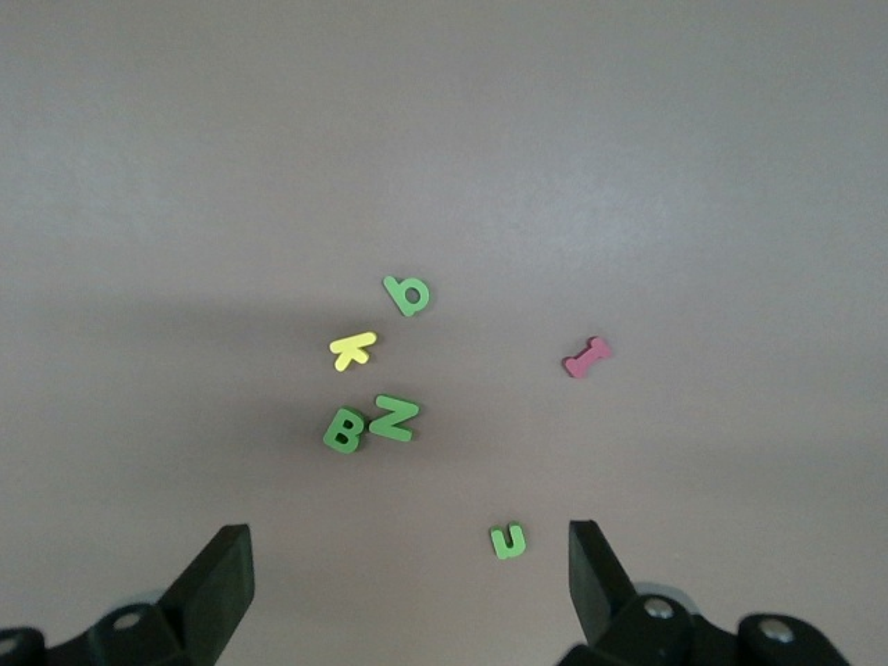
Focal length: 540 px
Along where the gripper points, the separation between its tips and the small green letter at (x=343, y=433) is 9.0 in.
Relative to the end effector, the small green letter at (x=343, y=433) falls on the left.
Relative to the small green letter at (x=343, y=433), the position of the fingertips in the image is lower.
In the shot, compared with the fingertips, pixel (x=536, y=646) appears lower.
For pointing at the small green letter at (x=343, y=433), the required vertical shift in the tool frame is down.
